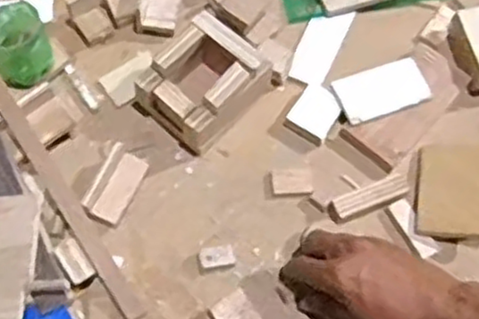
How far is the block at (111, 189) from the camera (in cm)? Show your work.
Endpoints: (133, 154), (95, 219)
Real span: about 6.7 cm
Span in the image = sqrt((133 - 95)^2 + (219 - 154)^2) = 75 px
Focal length: about 710 px
Distance from the camera = focal length * real span / span in the image = 710 * 6.7 / 75 = 63.4 cm
